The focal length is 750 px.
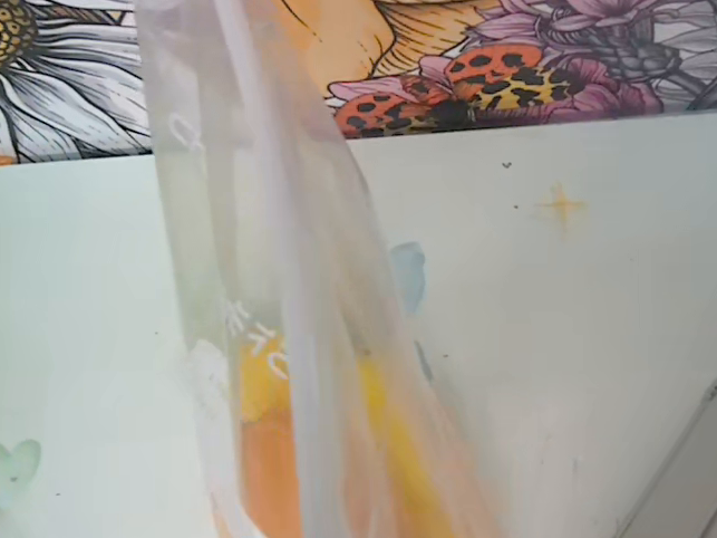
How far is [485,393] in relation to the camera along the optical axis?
412 mm

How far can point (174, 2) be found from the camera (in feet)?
1.138

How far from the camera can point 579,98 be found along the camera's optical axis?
1.504 feet

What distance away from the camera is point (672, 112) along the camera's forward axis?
47.4 centimetres

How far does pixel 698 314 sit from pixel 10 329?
387 millimetres

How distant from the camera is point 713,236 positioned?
0.428 metres

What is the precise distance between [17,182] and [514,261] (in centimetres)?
30.6

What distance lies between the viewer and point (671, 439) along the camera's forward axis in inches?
15.66

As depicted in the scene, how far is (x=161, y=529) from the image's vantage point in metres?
0.404

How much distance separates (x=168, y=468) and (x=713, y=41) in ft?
1.217

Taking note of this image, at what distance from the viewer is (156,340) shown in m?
0.433

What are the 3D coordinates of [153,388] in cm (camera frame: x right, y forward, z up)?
(-11.2, 42.6, -5.9)

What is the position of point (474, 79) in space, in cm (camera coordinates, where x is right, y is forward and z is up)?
(6.9, 43.0, 10.5)

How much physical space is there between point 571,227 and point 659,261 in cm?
5.2

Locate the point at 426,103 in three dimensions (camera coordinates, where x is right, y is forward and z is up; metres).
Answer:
(0.042, 0.453, 0.096)

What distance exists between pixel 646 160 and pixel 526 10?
0.423 feet

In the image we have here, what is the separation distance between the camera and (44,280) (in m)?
0.447
